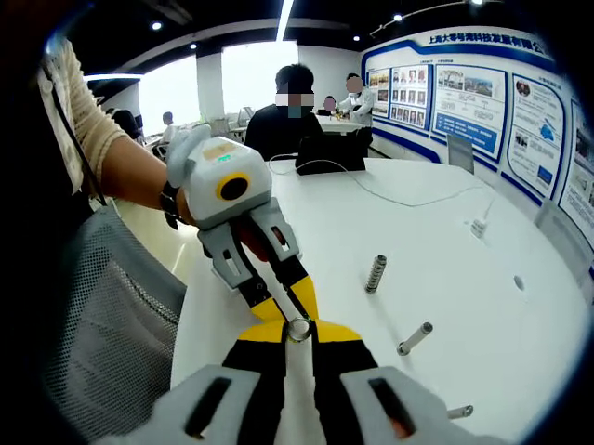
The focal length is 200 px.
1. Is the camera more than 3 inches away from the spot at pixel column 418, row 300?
Yes
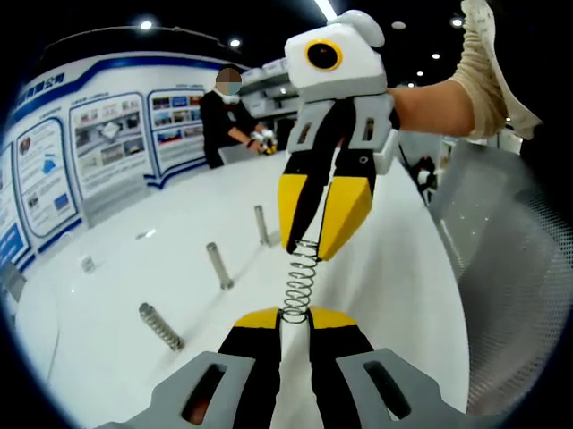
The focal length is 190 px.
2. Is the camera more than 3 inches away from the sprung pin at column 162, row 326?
Yes
